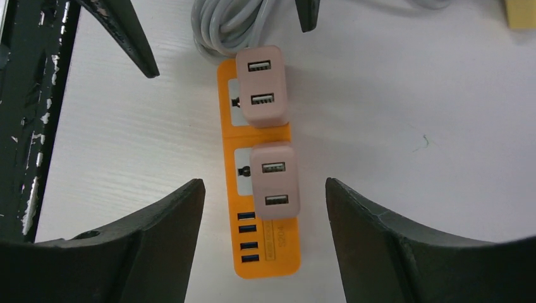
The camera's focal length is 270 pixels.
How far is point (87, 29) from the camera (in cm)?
22.4
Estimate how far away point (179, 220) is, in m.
0.106
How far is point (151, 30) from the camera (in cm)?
22.6
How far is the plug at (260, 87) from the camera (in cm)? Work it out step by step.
Actual size ≈ 2.5 cm
Endpoints: (239, 89), (286, 85)
Size in pixels = √((286 - 239)² + (89 - 85)²) = 47 px
Distance = focal length · actual size / size in pixels = 270 · 2.5 / 47 = 14.4 cm
